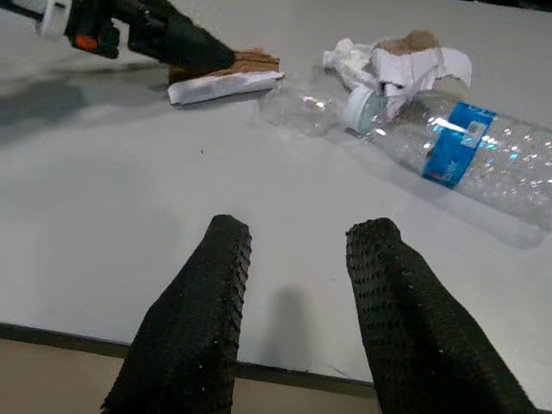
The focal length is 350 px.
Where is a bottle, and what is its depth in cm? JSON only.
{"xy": [489, 155], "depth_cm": 20.5}
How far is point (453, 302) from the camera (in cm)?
6.6
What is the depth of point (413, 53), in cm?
29.9
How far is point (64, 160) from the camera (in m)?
0.216
